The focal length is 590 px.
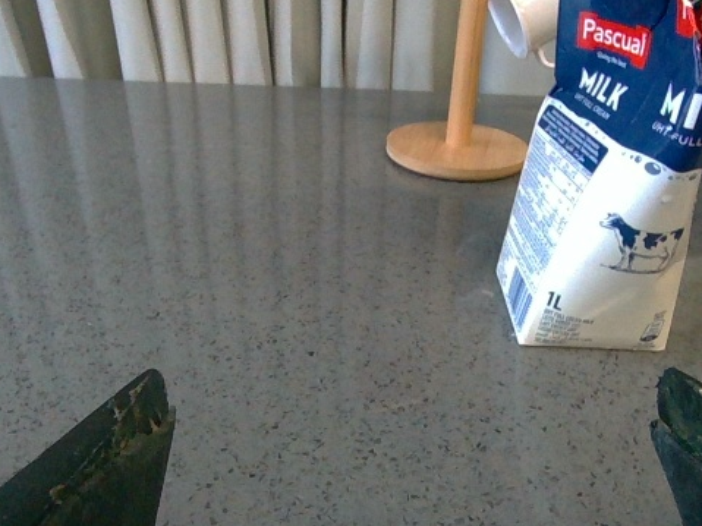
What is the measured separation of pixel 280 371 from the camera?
269 millimetres

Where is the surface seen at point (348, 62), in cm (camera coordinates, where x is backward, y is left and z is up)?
(-71.4, 0.3, 24.7)

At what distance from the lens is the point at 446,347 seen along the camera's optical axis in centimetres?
28.9

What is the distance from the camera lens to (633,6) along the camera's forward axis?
22.3 cm

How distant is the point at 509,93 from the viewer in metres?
0.736

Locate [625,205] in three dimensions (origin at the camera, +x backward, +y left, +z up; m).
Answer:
(-0.235, -0.111, 0.023)

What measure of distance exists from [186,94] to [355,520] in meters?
0.589

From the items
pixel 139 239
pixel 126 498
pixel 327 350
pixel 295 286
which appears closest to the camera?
pixel 126 498

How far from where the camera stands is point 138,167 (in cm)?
48.0

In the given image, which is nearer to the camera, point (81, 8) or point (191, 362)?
point (191, 362)

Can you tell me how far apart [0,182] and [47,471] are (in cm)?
44.7

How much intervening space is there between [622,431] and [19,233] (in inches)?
14.28

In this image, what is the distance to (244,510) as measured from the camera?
20.4 centimetres

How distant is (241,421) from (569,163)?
184mm

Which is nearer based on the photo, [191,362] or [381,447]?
[381,447]

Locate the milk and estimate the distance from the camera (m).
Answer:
(614, 144), 0.240 m

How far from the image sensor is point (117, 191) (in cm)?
43.7

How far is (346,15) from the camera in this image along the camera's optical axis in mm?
681
